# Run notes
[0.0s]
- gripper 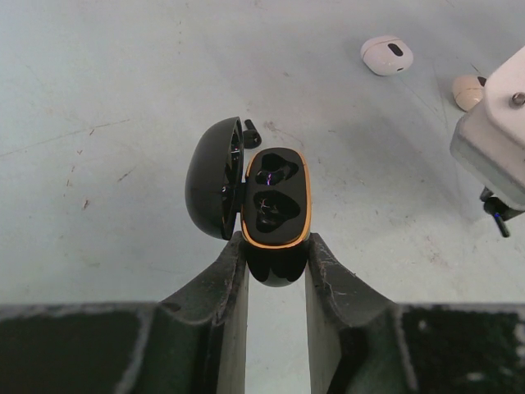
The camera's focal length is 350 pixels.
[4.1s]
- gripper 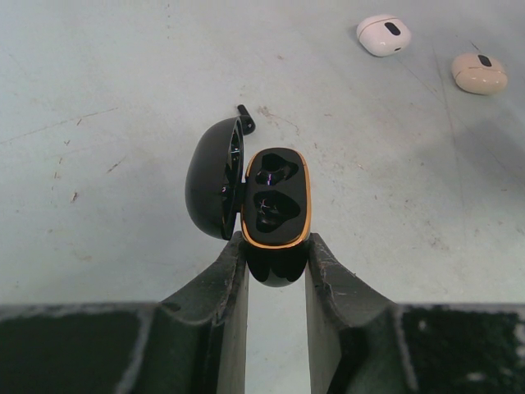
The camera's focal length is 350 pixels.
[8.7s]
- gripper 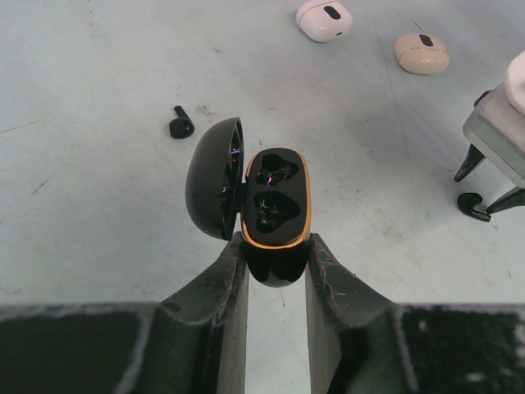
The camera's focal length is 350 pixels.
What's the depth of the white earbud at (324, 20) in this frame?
329mm

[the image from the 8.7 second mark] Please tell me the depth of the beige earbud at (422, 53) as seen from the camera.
332mm

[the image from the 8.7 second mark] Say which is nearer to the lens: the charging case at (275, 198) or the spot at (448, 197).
The charging case at (275, 198)

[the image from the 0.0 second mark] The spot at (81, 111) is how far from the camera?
280mm

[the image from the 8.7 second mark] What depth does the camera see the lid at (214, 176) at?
106mm

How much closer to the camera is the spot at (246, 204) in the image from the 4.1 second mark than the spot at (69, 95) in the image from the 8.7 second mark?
150mm

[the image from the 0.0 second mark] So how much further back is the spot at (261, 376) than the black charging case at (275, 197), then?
83mm

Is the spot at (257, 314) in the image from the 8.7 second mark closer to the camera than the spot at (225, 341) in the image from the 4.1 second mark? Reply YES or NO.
NO

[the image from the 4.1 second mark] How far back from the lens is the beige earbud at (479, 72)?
328mm

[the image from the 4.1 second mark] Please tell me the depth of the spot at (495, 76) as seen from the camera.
329mm

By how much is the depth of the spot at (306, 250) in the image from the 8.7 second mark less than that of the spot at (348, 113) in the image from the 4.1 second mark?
190mm

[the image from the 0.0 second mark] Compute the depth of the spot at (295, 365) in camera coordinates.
207mm

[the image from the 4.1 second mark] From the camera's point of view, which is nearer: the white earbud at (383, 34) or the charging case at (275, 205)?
The charging case

